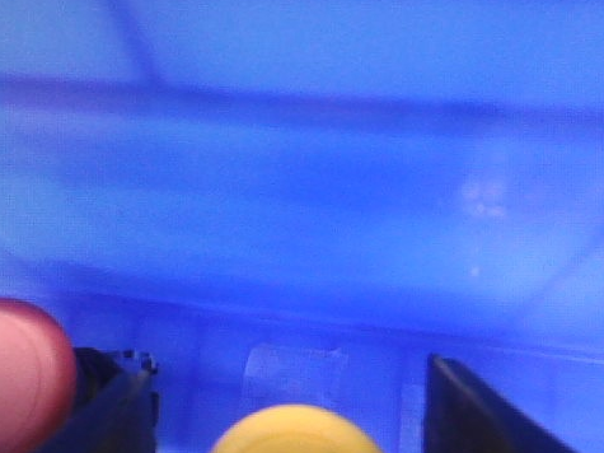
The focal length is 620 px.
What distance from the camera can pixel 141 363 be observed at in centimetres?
17.6

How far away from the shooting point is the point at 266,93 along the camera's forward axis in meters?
0.08

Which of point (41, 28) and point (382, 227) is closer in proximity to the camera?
point (41, 28)

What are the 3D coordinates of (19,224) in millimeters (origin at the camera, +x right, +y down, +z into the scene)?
(-62, 0, 137)

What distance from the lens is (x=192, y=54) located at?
2.88 inches

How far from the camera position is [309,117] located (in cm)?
8.2

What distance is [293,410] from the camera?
116 mm

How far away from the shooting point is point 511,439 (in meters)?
0.09

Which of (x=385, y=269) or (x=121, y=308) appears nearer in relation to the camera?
(x=385, y=269)

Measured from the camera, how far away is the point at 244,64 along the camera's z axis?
7.4cm

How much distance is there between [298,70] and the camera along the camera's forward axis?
0.07 meters

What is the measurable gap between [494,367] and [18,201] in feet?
0.44

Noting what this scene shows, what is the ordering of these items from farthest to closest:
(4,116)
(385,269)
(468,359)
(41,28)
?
(468,359) → (385,269) → (4,116) → (41,28)

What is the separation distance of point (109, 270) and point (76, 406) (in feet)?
0.14

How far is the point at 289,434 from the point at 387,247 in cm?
3.9

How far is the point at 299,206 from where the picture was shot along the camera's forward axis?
0.354 feet

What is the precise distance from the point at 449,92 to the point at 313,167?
27 mm

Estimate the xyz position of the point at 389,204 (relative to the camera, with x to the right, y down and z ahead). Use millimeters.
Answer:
(14, -4, 102)

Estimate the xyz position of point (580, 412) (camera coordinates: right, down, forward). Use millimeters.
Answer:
(79, 53, 179)

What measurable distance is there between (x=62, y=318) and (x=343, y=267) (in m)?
0.11

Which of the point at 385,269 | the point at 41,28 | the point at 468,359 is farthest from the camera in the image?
the point at 468,359

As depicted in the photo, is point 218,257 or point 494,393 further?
point 218,257

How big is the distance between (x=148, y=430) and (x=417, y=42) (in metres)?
0.08
